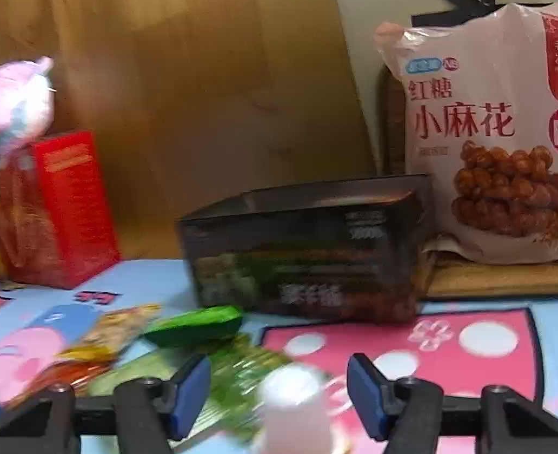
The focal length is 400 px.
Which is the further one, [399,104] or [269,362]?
[399,104]

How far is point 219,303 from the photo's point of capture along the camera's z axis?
1.123 feet

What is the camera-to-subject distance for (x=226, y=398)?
8.38 inches

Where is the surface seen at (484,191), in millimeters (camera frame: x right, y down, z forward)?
(177, -34, 315)

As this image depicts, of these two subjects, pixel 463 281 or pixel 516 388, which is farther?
pixel 463 281

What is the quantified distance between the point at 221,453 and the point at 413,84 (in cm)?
33.5

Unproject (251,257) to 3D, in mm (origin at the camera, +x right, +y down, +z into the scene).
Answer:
(-21, 24, 310)

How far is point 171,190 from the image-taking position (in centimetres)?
52.4

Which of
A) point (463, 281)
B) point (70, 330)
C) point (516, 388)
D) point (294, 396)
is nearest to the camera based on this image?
point (294, 396)

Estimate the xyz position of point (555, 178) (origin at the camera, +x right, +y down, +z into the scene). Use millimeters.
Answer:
(230, -46, 278)

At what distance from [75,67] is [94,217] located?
0.759 feet

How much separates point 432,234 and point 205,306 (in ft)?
0.689

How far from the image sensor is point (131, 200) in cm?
54.8

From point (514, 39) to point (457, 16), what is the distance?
96mm

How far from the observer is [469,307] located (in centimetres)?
27.1

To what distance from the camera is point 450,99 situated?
0.323 meters

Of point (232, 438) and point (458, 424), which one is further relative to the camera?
point (232, 438)

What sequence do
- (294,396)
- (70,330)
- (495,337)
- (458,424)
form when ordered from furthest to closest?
(70,330), (495,337), (294,396), (458,424)

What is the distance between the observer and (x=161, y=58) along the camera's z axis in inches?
18.04

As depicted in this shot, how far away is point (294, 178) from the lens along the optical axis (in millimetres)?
471

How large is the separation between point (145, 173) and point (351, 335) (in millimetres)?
377

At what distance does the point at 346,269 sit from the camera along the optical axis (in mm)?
272

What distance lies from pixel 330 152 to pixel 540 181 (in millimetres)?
233
